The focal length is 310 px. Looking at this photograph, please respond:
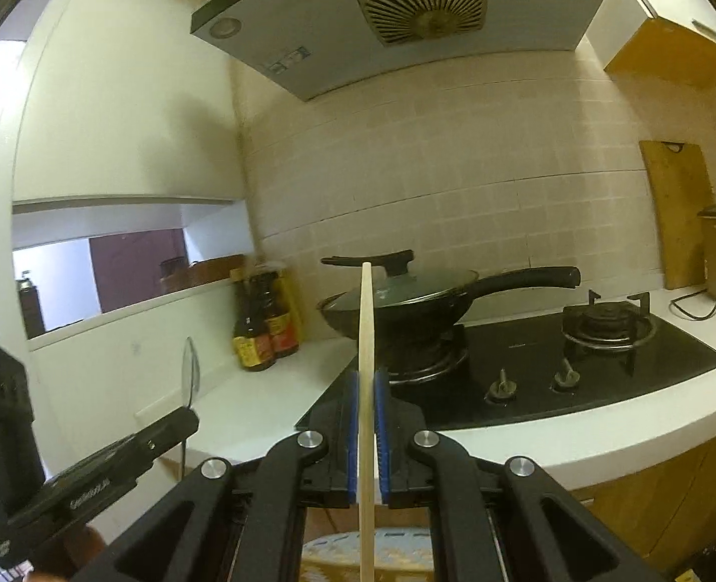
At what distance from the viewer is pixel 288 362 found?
0.796m

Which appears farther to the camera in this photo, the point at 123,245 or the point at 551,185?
the point at 123,245

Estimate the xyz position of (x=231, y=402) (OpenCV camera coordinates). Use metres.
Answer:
(-0.276, 0.239, 0.596)

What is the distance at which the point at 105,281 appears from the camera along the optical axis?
1.318m

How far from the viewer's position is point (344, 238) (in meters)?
0.906

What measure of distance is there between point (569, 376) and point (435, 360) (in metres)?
0.255

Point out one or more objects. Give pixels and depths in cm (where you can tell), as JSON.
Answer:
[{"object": "light woven container", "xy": [339, 576]}, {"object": "pale wooden chopstick", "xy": [366, 340], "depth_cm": 13.4}]

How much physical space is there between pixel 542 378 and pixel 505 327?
275 mm

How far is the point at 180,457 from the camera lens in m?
0.444

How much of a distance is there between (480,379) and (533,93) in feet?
2.610

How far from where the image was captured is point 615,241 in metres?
0.644

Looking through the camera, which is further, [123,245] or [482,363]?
[123,245]

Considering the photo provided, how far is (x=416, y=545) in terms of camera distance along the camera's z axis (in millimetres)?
281

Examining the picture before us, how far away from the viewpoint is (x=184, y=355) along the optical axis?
2.104 feet

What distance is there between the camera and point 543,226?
0.717 metres

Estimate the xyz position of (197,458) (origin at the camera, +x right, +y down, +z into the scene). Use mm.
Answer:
(-279, 283, 417)

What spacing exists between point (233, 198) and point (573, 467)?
105.3 centimetres

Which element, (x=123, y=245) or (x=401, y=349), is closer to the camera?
(x=401, y=349)
